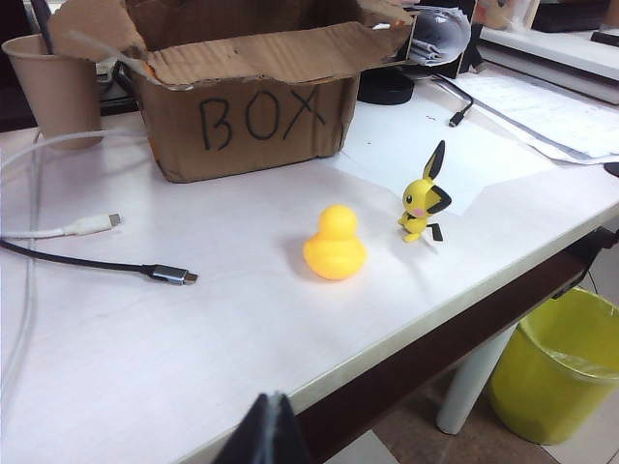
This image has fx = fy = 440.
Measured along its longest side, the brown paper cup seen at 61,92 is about 9.7 centimetres.
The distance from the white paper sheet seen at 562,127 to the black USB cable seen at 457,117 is 14.3 centimetres.
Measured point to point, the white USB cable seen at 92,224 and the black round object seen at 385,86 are 43.6 centimetres apart.
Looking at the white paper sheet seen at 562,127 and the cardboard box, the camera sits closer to the cardboard box.
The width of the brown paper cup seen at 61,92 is 6.6 centimetres.
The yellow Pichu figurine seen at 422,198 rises 5.8 centimetres from the table.
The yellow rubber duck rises 4.3 centimetres from the table.
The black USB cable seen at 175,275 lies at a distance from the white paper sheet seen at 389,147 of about 29.9 centimetres.
